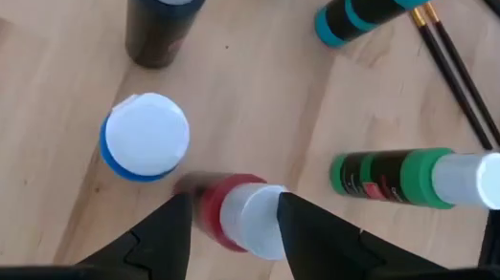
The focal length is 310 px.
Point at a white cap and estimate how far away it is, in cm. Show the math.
Pixel: (470, 176)
Opposite edges: (472, 155), (472, 204)
Span in the image = 204 - 155 = 49 px
Real span ≈ 2.3 cm
Depth = focal length * real span / span in the image = 310 * 2.3 / 49 = 14.6 cm
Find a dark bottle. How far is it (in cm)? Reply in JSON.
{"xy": [164, 0], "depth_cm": 11.9}
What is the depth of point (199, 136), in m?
0.203
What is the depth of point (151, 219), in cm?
8.3
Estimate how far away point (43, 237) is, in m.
0.175
